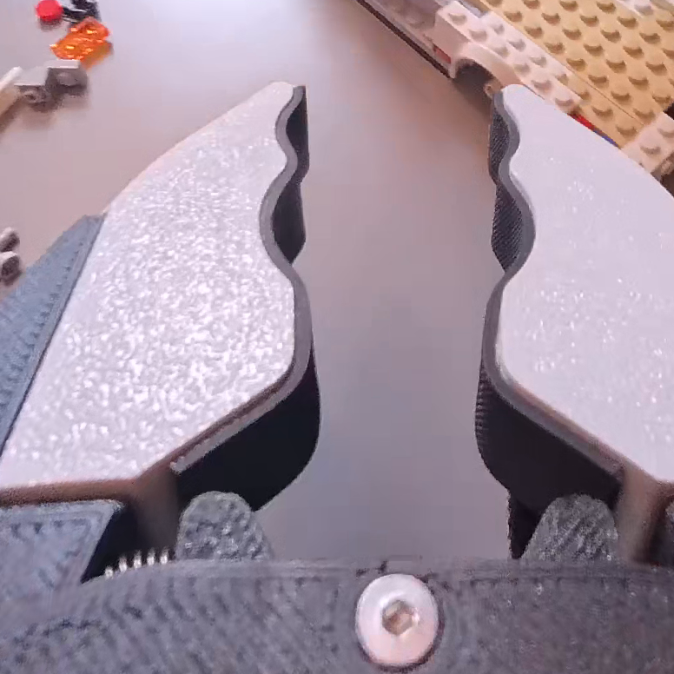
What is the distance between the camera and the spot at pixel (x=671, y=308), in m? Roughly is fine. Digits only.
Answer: 0.08
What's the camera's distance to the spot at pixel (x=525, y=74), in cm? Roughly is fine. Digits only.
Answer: 17
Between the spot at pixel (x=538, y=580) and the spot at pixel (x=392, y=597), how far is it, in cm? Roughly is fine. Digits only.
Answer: 1
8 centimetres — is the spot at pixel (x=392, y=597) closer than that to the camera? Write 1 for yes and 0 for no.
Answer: 1
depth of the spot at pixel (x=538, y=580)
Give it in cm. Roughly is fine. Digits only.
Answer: 6
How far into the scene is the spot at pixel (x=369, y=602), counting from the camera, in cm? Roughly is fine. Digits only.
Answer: 6
